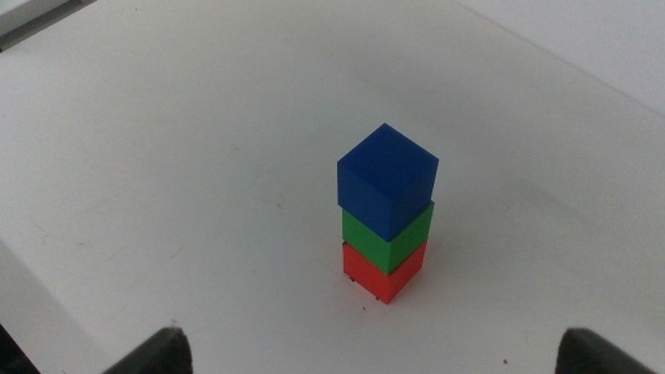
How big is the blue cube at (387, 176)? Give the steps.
Real size ≈ 6.6 cm
Endpoints: (357, 217), (414, 142)
Apparent size = √((414 - 357)² + (217 - 142)²) = 94 px
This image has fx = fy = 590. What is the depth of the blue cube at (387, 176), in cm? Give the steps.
Depth = focal length × real size / apparent size = 590 × 6.6 / 94 = 41.4 cm
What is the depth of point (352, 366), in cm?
47.7
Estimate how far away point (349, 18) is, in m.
0.693
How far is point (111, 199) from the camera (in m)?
0.564
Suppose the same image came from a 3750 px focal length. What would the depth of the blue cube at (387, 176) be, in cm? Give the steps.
Depth = focal length × real size / apparent size = 3750 × 6.6 / 94 = 263.3 cm
